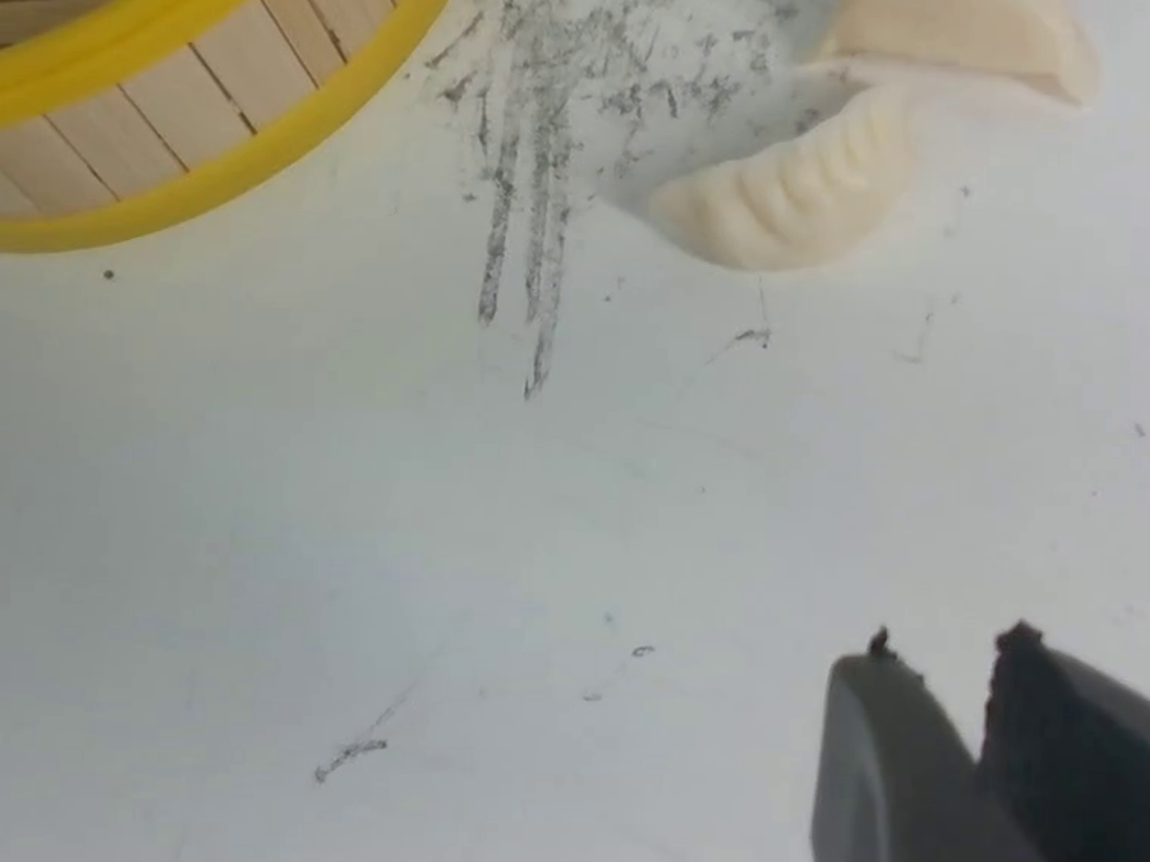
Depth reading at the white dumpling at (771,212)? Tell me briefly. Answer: Approximately 282 mm.
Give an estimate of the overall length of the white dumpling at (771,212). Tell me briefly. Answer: Estimated 49 mm.
